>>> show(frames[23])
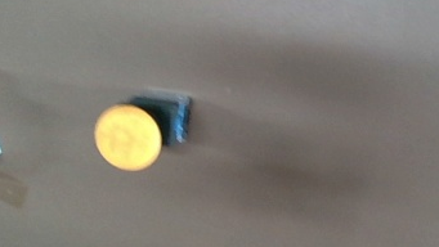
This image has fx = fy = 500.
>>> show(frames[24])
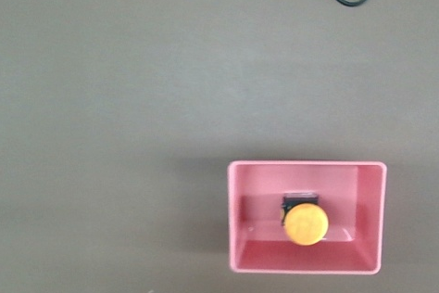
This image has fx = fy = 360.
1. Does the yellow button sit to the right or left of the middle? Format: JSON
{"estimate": "right"}
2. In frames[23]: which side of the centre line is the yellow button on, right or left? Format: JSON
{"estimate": "left"}
